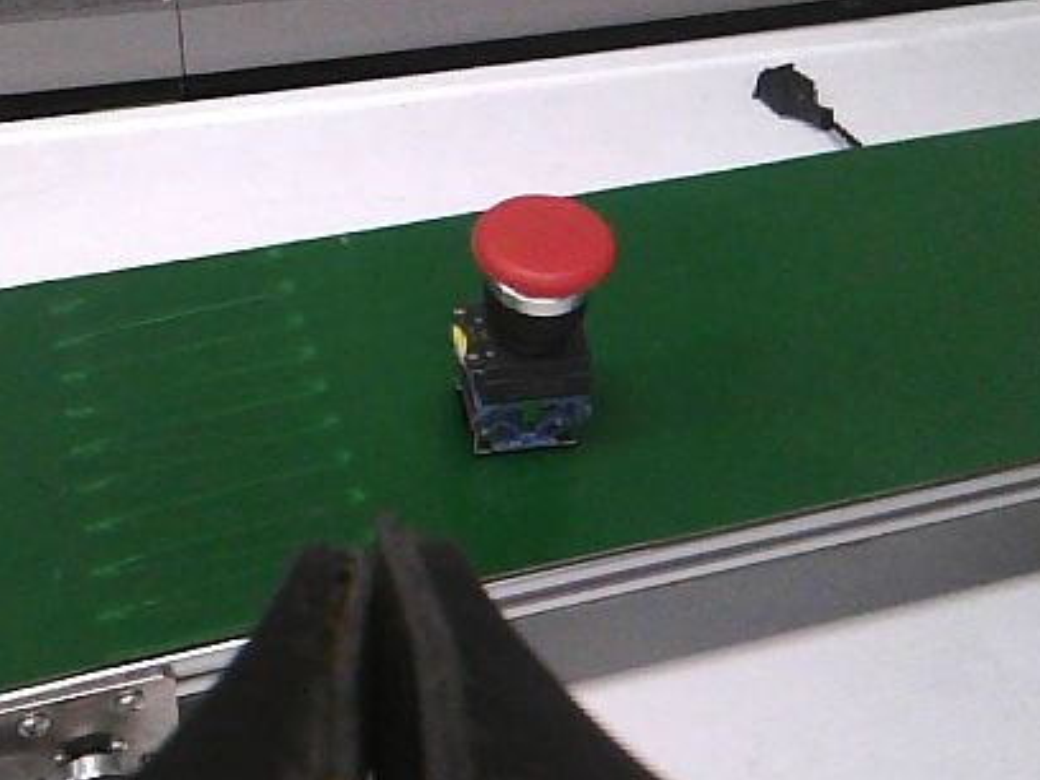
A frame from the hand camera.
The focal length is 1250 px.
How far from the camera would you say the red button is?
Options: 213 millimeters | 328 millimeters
328 millimeters
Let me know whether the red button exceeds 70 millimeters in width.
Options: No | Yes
No
